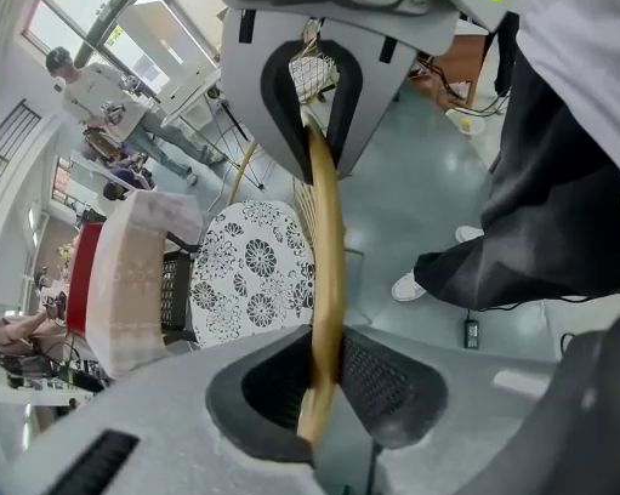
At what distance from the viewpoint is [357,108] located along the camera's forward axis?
8.3 cm

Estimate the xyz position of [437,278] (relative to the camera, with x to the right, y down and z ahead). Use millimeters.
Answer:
(387, 99, 483)

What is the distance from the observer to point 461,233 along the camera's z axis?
63.4 centimetres

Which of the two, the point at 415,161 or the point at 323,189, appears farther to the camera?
the point at 415,161

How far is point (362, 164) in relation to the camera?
0.937m

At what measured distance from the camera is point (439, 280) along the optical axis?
0.471 metres

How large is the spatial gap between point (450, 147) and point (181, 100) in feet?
4.659

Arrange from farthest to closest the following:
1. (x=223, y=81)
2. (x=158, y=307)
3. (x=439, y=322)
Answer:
(x=439, y=322), (x=158, y=307), (x=223, y=81)

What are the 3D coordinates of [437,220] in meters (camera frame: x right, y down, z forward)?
(0.577, -0.120, 0.715)

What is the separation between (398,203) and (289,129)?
33.28 inches

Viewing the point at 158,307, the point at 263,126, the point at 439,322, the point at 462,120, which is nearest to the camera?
the point at 263,126

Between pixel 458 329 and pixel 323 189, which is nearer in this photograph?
pixel 323 189

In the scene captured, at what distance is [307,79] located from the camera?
61.5 centimetres

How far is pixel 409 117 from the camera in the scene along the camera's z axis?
898mm

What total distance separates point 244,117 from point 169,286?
3.211 ft

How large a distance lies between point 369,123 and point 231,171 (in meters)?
1.610

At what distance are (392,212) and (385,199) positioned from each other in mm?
82

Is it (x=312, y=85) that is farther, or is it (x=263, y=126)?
(x=312, y=85)

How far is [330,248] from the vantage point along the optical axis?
0.330ft

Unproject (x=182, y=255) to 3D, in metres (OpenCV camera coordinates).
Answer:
(-0.614, 0.043, 0.795)

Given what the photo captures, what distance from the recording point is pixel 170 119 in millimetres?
667

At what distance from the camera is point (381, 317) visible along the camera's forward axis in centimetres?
70.9

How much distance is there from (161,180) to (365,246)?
2783 mm
